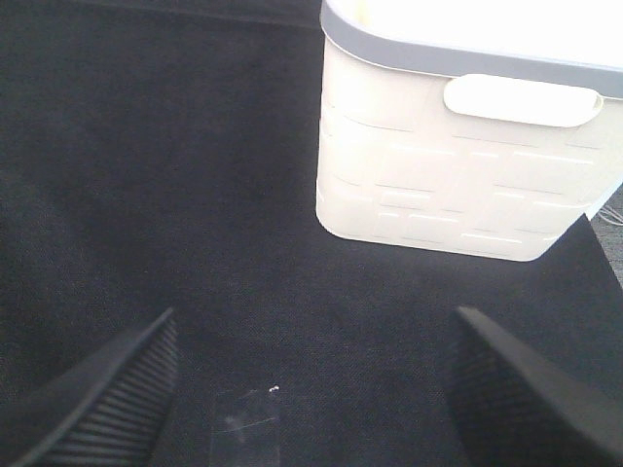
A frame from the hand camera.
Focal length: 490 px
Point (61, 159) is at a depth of 0.46 metres.
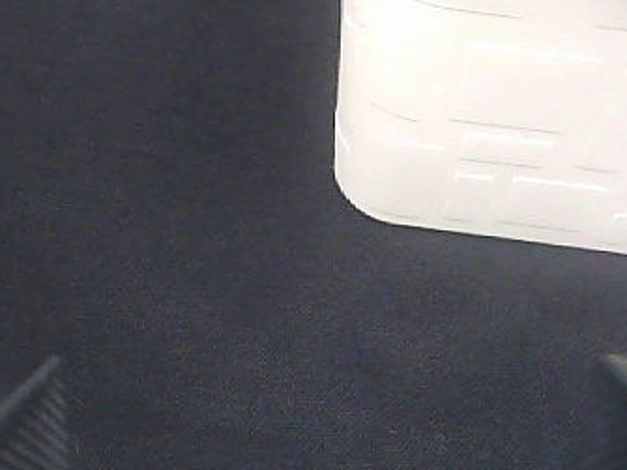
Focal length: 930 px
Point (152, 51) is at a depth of 0.49 metres.
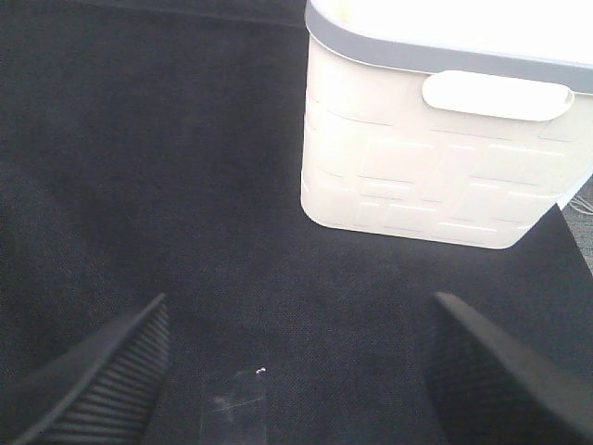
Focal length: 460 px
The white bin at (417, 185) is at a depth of 0.37 metres.
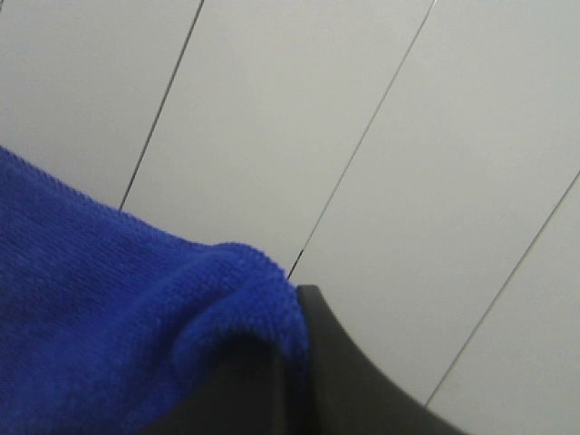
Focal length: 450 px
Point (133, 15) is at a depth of 0.70 metres.
